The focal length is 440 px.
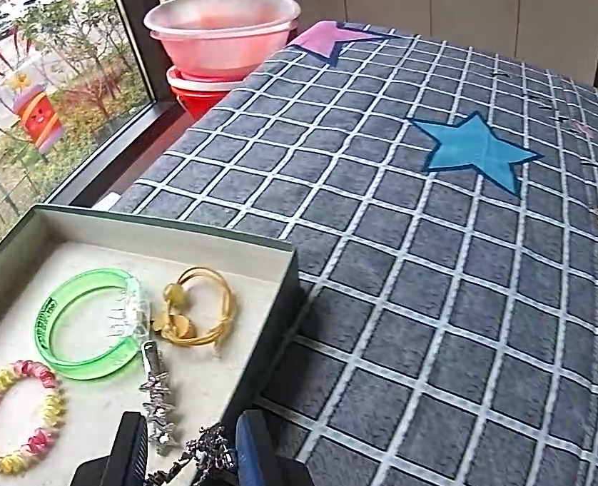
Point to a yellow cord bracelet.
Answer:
(201,315)

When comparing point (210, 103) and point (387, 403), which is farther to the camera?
point (210, 103)

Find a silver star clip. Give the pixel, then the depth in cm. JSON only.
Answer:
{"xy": [158, 400], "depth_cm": 20.3}

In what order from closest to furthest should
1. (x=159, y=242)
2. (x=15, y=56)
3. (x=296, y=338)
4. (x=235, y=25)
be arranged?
(x=296, y=338), (x=159, y=242), (x=15, y=56), (x=235, y=25)

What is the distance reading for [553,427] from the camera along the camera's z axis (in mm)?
195

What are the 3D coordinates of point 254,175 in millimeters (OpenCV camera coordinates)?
(-34, -53, 347)

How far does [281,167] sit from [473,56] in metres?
0.374

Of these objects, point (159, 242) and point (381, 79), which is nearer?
point (159, 242)

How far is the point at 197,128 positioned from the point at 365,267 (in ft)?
0.746

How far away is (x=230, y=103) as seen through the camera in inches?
17.07

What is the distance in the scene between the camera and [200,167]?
0.361 m

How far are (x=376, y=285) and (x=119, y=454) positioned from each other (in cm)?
20.2

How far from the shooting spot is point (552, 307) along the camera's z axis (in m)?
0.248

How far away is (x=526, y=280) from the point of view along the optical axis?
26.5 cm

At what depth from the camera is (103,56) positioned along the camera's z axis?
3.415 ft

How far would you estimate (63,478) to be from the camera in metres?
0.175

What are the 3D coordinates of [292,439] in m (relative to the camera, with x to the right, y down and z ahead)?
(0.000, 0.095, 0.199)

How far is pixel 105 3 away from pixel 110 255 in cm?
104.0

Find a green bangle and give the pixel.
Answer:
(87,329)

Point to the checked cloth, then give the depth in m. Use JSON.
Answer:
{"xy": [451, 329], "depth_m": 0.241}

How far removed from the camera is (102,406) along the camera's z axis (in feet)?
0.673
